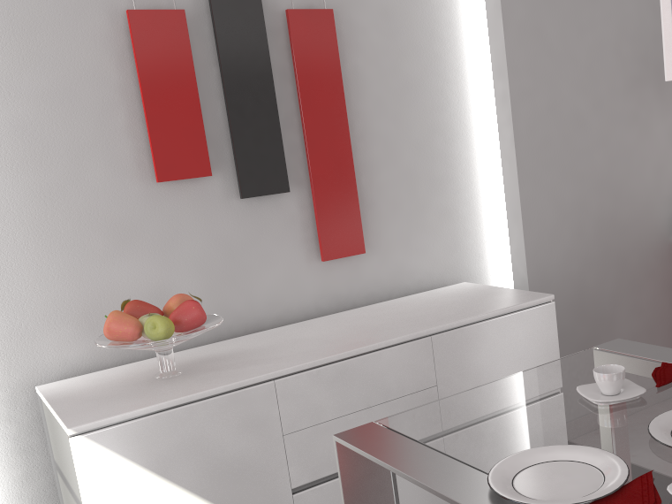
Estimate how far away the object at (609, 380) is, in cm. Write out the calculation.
Opposite edges: (593, 373), (625, 373)
Real span: about 6.4 cm
Apparent span = 625 - 593 = 32 px
Focal length: about 780 px
Distance = focal length * real span / apparent span = 780 * 6.4 / 32 = 156.0 cm
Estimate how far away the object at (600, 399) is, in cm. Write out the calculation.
Opposite edges: (581, 396), (644, 388)
Real span: about 12.7 cm
Apparent span = sqrt((644 - 581)^2 + (396 - 388)^2) = 64 px
Distance = focal length * real span / apparent span = 780 * 12.7 / 64 = 154.8 cm
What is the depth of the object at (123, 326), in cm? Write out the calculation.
Opposite edges: (103, 328), (142, 328)
Real span: about 12.5 cm
Apparent span = 142 - 103 = 39 px
Distance = focal length * real span / apparent span = 780 * 12.5 / 39 = 250.0 cm
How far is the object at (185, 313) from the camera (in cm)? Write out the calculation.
Opposite edges: (176, 294), (193, 329)
Real span: about 12.7 cm
Apparent span = sqrt((193 - 176)^2 + (329 - 294)^2) = 39 px
Distance = focal length * real span / apparent span = 780 * 12.7 / 39 = 254.0 cm
